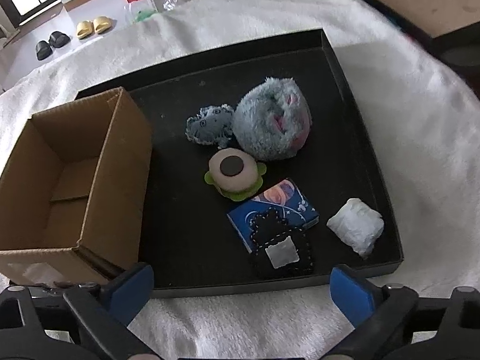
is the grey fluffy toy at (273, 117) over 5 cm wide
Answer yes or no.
Yes.
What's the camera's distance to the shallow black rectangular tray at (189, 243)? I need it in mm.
About 307 mm.
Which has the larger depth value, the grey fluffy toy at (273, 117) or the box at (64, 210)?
The box.
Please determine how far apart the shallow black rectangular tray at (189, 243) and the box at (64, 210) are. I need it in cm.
About 17.3 cm.
